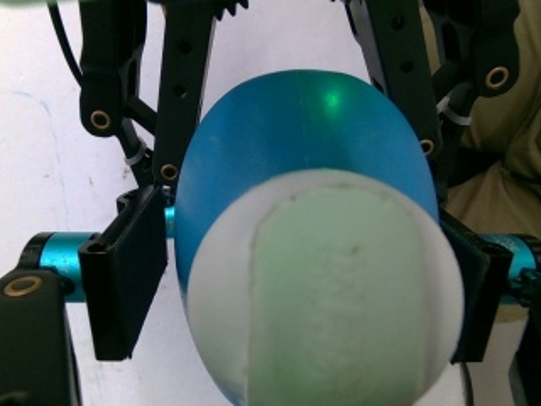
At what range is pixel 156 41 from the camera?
0.291 m

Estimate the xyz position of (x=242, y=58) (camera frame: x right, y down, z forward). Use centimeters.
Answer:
(-2.3, -11.5, 29.0)

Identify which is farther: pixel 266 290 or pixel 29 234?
pixel 29 234

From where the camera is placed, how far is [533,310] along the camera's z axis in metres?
0.071

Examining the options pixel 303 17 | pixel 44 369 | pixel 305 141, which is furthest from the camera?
pixel 303 17

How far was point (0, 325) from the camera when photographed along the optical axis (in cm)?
5.7

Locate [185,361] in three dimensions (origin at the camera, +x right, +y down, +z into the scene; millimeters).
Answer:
(-71, 131, 298)

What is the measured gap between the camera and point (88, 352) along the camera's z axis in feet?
0.973

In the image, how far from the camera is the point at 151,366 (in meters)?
0.298

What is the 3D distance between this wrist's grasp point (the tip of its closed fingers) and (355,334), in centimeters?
5.9

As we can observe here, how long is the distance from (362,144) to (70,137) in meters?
0.289

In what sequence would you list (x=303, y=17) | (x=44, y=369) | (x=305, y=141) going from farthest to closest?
(x=303, y=17)
(x=305, y=141)
(x=44, y=369)

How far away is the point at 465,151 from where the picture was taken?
0.494m

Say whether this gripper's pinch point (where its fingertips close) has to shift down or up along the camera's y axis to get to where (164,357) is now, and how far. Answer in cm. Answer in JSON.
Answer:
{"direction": "down", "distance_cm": 12.2}

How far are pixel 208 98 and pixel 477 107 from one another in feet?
1.050

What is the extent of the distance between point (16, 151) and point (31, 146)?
0.014m

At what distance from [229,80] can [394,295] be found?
265 millimetres

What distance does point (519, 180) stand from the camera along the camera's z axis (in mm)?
427

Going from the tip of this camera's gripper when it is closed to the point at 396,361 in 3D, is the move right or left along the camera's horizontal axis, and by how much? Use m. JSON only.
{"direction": "right", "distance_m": 0.018}

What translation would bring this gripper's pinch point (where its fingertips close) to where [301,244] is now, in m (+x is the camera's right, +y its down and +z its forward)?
(0.003, 0.000, -0.058)

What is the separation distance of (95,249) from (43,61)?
0.952ft

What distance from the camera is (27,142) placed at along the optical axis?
0.292m

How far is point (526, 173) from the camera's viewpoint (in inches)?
16.41

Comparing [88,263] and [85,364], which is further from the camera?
[85,364]

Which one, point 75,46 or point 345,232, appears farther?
point 75,46

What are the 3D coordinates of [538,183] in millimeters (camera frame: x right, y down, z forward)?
(282, -21, 407)

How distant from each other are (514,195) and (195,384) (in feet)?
1.265
